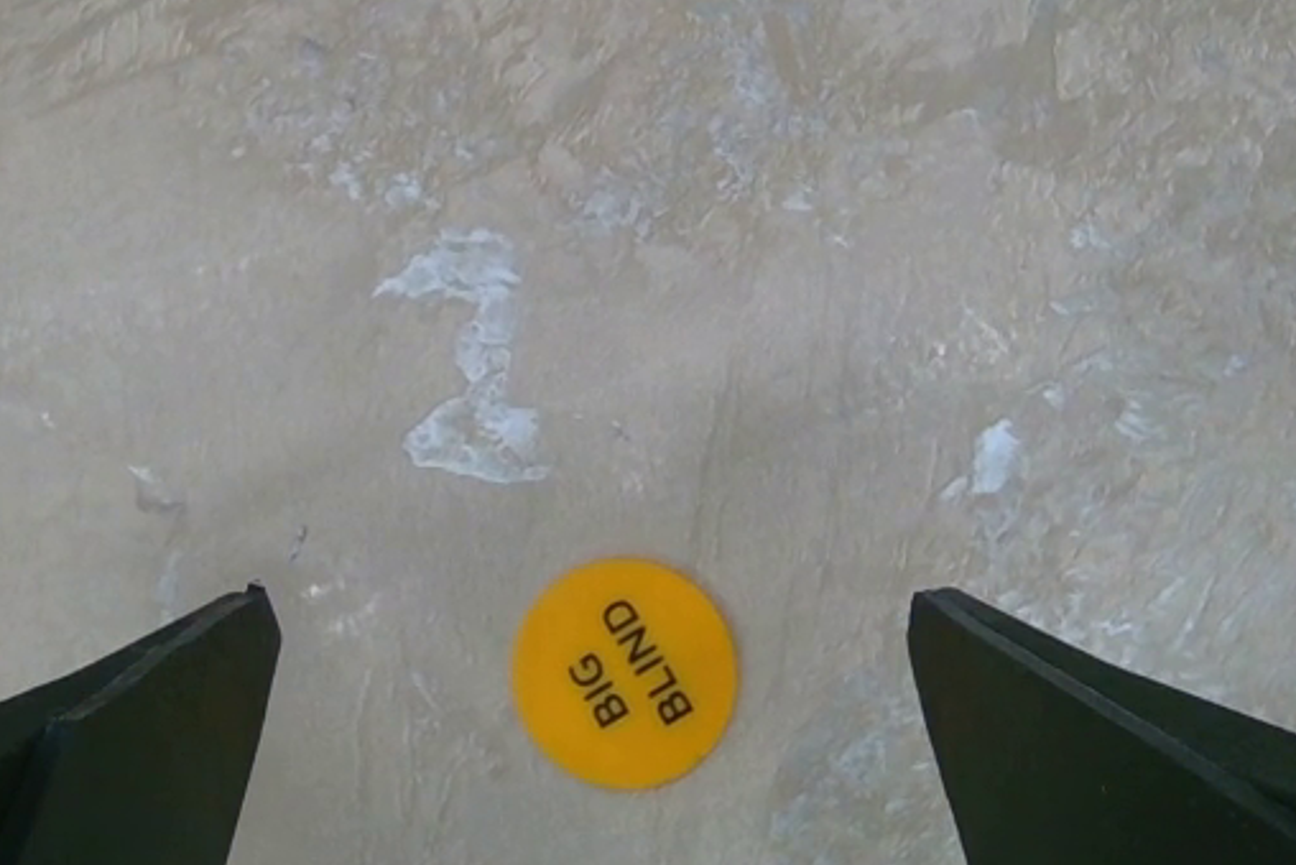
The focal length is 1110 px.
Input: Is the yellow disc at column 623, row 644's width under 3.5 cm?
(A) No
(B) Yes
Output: (A)
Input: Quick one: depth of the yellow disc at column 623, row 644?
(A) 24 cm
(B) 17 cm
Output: (A)
